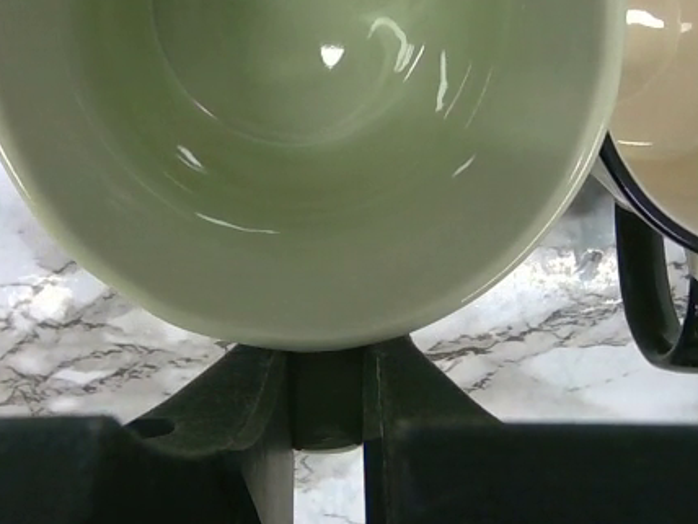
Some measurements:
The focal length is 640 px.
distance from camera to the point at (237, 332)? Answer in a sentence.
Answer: The point at (237, 332) is at a depth of 10cm.
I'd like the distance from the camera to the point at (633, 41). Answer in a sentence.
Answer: The point at (633, 41) appears at a camera distance of 18cm.
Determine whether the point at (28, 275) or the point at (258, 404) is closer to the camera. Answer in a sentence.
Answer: Of the point at (28, 275) and the point at (258, 404), the shallower in depth is the point at (258, 404).
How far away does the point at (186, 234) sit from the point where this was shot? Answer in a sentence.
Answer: Measured from the camera, the point at (186, 234) is 12cm away.
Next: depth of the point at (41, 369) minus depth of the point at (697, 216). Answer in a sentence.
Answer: With the point at (697, 216) set to zero depth, the point at (41, 369) sits at 12cm.
